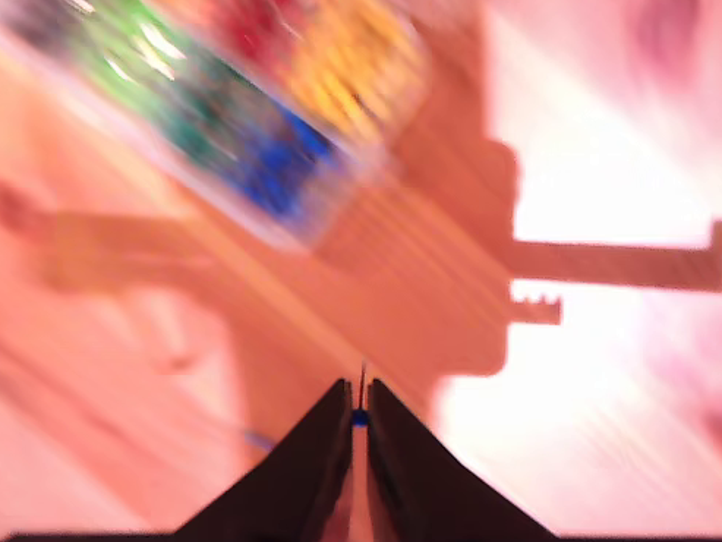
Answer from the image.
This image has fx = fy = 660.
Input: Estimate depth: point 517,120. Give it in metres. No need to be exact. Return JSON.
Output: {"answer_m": 0.17}
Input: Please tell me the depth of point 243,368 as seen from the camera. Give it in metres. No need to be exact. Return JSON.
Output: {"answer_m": 0.20}
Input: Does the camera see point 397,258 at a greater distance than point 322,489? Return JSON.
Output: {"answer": true}
